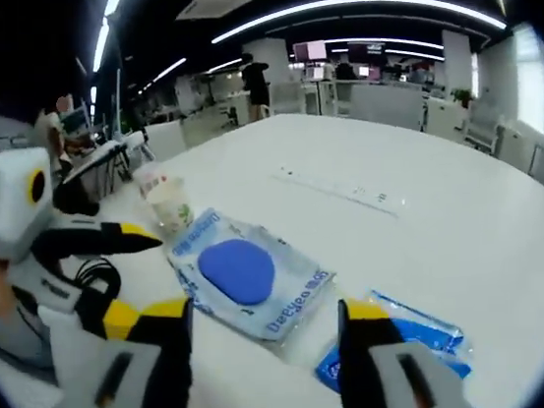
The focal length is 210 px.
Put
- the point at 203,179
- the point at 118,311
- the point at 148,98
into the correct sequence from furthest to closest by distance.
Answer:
the point at 148,98 > the point at 203,179 > the point at 118,311

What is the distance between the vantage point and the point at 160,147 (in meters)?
1.838

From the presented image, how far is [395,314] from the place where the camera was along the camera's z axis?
163 mm

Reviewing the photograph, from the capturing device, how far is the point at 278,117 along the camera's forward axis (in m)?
1.004

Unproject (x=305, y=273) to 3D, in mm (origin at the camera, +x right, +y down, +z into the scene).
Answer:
(38, 78, 220)

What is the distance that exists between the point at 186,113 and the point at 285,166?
5303mm

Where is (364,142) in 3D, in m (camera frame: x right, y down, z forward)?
(0.283, -0.190, 0.566)

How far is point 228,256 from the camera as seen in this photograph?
0.252m

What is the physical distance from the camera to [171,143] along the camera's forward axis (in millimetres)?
1916

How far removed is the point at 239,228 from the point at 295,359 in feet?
0.622

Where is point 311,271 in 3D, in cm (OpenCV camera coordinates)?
(4.5, 7.6, 22.2)

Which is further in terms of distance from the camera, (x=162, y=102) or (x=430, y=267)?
(x=162, y=102)

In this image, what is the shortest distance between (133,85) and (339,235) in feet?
19.489

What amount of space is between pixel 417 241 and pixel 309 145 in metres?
0.417

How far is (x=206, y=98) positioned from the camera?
184.60 inches

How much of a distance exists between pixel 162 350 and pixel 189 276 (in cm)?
19.5

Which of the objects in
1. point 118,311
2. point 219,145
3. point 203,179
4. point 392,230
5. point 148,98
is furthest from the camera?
point 148,98

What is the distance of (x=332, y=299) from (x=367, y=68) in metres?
3.373

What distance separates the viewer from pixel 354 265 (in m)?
0.227

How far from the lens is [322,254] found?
9.90 inches

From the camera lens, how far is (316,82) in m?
3.074

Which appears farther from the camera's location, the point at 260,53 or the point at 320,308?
the point at 260,53

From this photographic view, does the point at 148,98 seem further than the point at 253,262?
Yes
